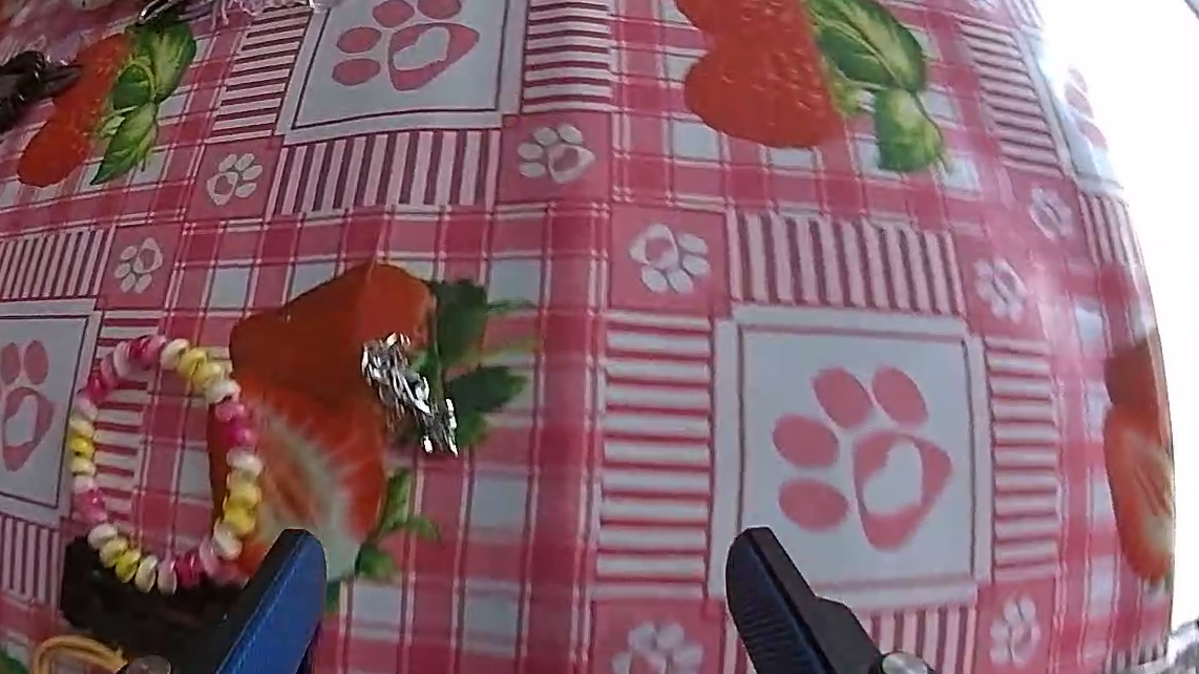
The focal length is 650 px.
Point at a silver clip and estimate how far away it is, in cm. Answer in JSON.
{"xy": [409, 401], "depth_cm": 15.2}
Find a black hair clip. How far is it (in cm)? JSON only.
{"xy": [24, 79], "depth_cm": 20.0}
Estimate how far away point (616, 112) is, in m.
0.166
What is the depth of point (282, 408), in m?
0.156
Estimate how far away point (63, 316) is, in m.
0.173
